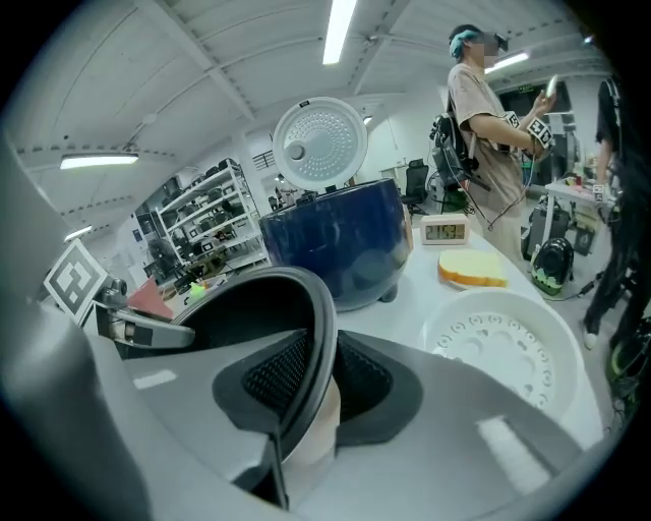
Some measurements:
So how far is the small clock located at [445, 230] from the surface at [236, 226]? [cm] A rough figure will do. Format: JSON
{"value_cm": 301}
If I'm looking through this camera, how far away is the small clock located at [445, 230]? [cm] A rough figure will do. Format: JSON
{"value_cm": 35}
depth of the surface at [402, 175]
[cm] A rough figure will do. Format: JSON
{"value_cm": 328}
